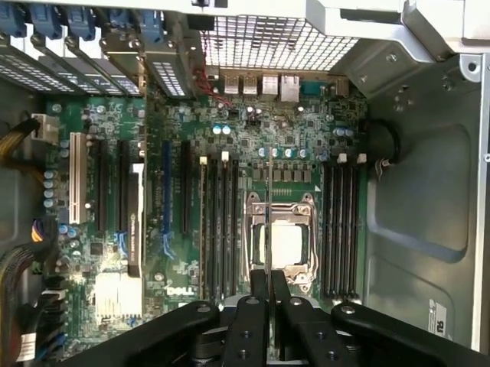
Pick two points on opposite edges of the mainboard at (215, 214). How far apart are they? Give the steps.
Physical size ≈ 30.6 cm
Edges: (59, 228), (365, 202)
Apparent size = √((365 − 59)² + (228 − 202)²) = 307 px
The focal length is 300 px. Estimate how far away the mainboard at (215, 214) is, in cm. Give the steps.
Distance from the camera = focal length × physical size / apparent size = 300 × 30.6 / 307 = 29.9 cm
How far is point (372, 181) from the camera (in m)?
0.309
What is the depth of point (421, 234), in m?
0.226
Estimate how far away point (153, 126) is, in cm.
24.5
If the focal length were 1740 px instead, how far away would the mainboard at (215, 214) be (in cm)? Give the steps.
Distance from the camera = focal length × physical size / apparent size = 1740 × 30.6 / 307 = 173.4 cm
